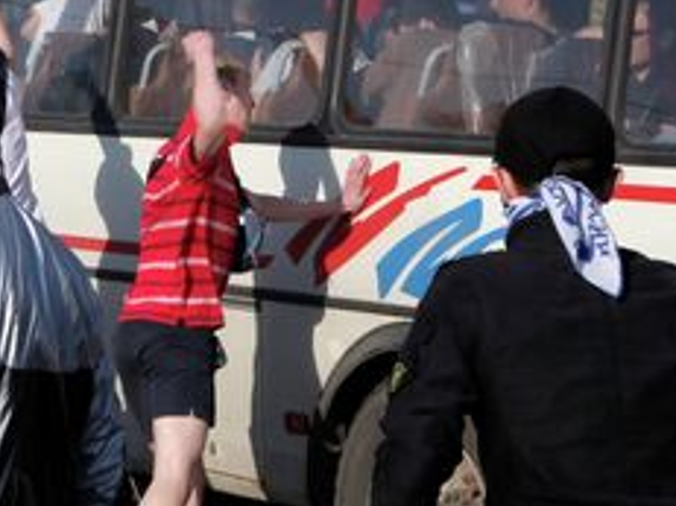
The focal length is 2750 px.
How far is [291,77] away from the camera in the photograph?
9577mm

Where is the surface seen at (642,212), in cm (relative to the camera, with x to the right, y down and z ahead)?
(90, -12, 806)

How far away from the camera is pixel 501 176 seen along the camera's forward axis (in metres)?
4.51

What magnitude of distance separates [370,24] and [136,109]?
4.37ft

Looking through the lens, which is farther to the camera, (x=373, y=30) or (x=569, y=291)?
(x=373, y=30)

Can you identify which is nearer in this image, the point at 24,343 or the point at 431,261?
the point at 24,343

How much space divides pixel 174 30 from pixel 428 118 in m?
1.52

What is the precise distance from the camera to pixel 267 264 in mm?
9401

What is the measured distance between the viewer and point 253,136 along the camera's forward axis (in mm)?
9685

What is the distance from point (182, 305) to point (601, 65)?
148cm

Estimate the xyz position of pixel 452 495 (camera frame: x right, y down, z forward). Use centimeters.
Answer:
(35, 74, 835)

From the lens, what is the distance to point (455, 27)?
29.3 feet

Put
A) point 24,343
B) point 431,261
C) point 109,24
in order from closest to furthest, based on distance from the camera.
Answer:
point 24,343, point 431,261, point 109,24

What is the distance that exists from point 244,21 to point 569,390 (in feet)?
19.0

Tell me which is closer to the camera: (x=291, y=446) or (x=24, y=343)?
(x=24, y=343)

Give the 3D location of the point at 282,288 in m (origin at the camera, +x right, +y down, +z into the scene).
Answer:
(-0.19, 0.12, 9.34)

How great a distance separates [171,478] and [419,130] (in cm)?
150

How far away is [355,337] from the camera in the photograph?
29.5ft

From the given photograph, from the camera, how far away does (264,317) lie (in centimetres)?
942

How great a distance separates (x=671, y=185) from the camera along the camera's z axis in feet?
26.2

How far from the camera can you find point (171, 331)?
8467 millimetres

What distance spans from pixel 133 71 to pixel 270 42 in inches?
32.0

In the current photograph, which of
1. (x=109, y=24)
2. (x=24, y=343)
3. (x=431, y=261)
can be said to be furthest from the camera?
(x=109, y=24)
